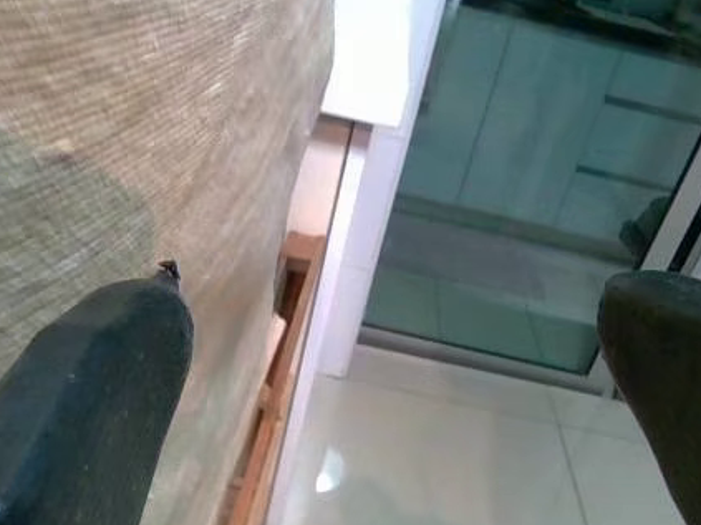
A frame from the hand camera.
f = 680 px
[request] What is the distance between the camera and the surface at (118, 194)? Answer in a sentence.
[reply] Its depth is about 11.6 centimetres.
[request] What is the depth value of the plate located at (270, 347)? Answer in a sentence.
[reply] I can't answer that: there isn't a plate in the photo.
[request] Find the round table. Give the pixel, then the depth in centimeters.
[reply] No round table in view, so I can't say.
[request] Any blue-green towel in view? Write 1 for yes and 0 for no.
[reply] 0
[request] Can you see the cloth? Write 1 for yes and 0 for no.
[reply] 1
